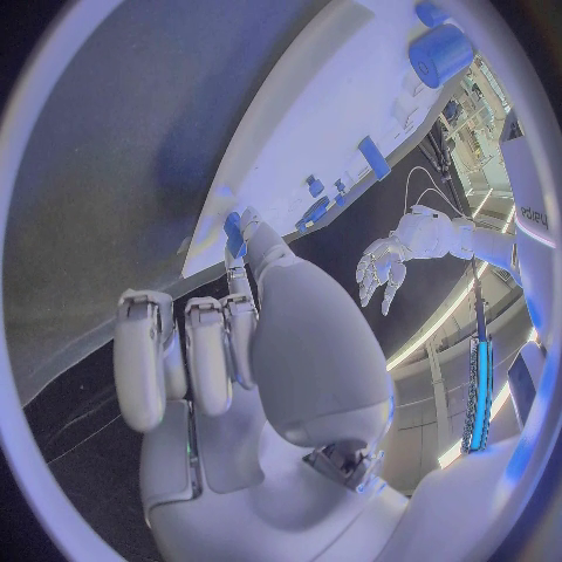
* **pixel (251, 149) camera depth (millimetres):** 71
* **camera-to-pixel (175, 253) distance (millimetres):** 124
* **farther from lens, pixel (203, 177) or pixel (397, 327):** pixel (397, 327)
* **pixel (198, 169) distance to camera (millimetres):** 74
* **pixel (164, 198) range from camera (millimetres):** 72
